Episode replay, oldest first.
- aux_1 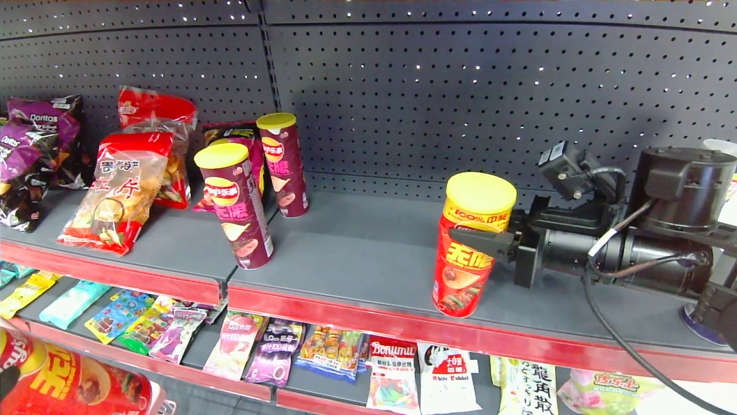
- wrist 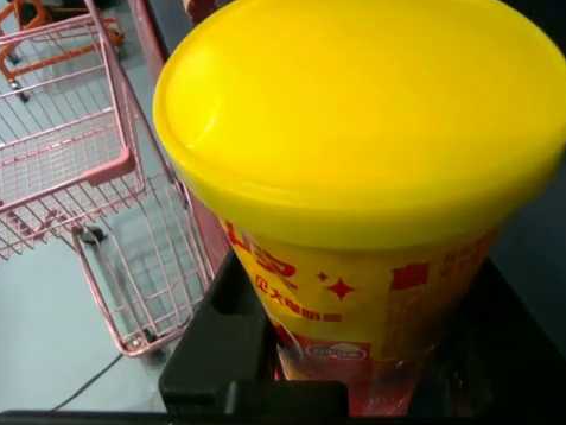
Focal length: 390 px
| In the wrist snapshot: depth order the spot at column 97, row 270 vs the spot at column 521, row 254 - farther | The spot at column 97, row 270 |
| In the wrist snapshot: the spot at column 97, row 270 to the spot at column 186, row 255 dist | 0.3 metres |
